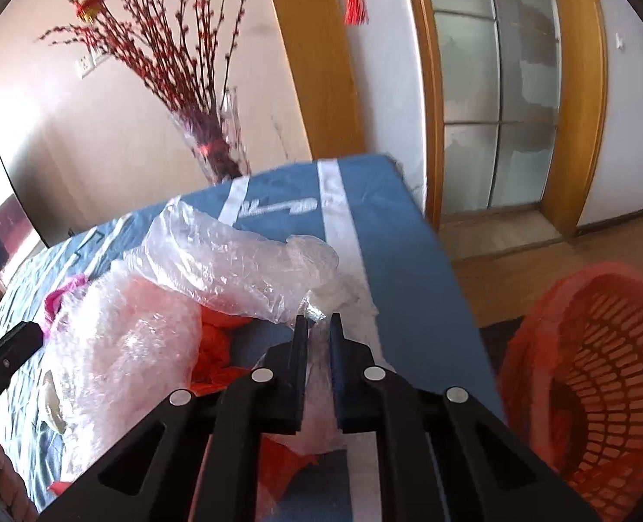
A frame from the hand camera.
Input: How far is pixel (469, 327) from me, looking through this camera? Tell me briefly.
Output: Looking through the camera, pixel (469, 327) is about 15.8 cm away.
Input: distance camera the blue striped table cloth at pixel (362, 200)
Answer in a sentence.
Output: Seen from the camera, the blue striped table cloth at pixel (362, 200) lies at a depth of 28.7 cm.
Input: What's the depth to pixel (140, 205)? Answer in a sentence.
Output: Judging by eye, pixel (140, 205) is 82.8 cm from the camera.
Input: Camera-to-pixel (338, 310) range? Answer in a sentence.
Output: The estimated depth of pixel (338, 310) from the camera is 11.4 cm.
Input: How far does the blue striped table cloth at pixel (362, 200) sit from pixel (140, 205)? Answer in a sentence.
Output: The 3D distance between pixel (140, 205) and the blue striped table cloth at pixel (362, 200) comes to 91.7 cm.
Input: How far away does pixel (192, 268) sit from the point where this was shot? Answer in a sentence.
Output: From the viewpoint of this photo, pixel (192, 268) is 13.0 cm away.
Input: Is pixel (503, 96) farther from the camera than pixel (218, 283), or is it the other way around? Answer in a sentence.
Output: Between pixel (218, 283) and pixel (503, 96), the one that lies farther from the camera is pixel (503, 96).
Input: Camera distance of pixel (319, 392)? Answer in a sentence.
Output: In this image, the depth of pixel (319, 392) is roughly 10.2 cm.
